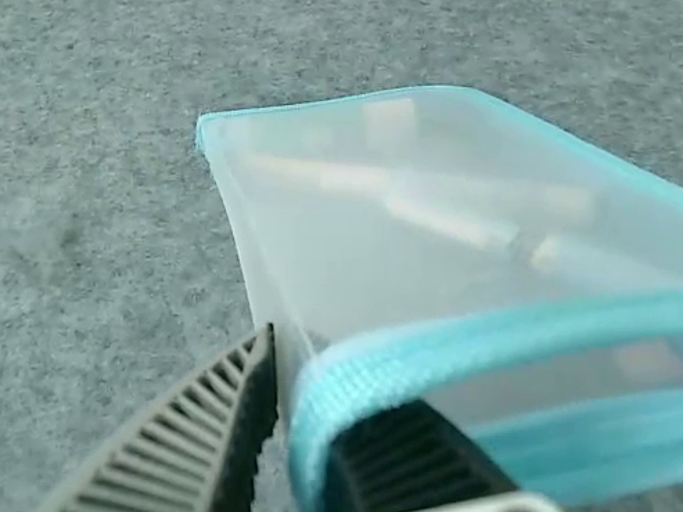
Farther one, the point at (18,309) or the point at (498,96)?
The point at (498,96)
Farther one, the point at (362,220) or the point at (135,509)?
The point at (362,220)
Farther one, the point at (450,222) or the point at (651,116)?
The point at (651,116)
